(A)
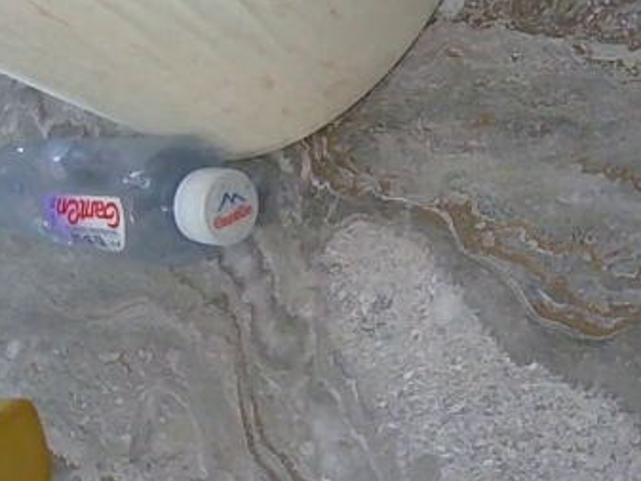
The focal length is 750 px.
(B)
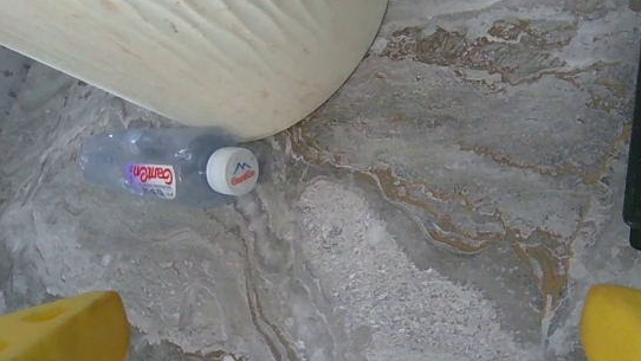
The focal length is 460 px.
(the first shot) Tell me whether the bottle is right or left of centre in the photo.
Left
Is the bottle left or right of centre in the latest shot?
Left
